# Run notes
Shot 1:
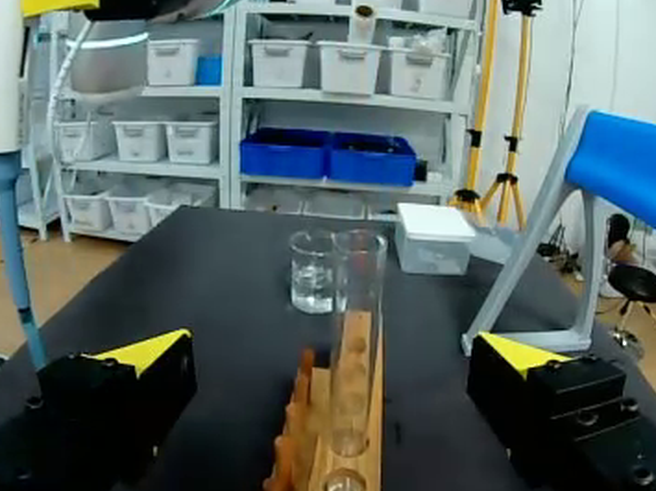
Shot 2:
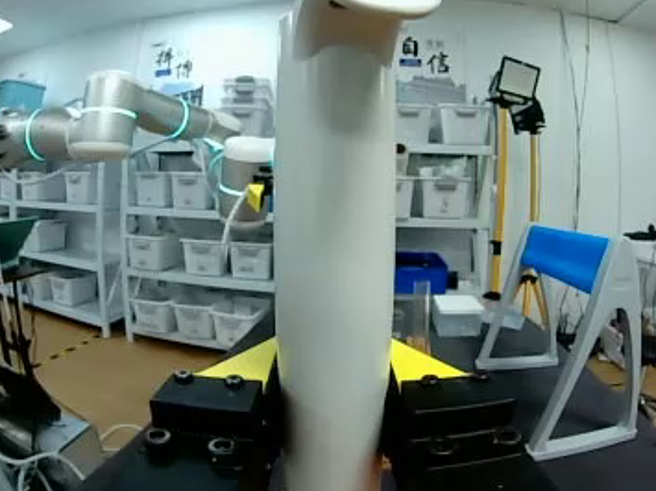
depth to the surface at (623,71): 228 cm
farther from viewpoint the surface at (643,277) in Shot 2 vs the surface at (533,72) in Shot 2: the surface at (643,277) in Shot 2
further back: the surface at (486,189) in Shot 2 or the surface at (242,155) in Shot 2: the surface at (486,189) in Shot 2
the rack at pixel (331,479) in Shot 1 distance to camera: 17 cm
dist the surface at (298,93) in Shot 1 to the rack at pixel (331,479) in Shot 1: 177 cm
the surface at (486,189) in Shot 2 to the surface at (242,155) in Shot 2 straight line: 209 cm
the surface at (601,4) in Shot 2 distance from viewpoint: 203 cm
